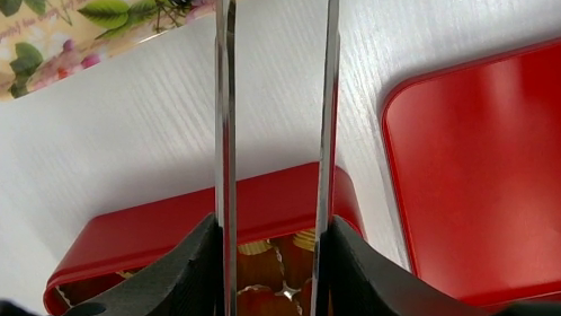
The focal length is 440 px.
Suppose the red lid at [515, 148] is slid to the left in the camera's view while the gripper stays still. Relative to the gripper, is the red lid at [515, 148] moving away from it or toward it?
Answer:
Toward it.
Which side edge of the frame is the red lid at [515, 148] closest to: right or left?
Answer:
Right.
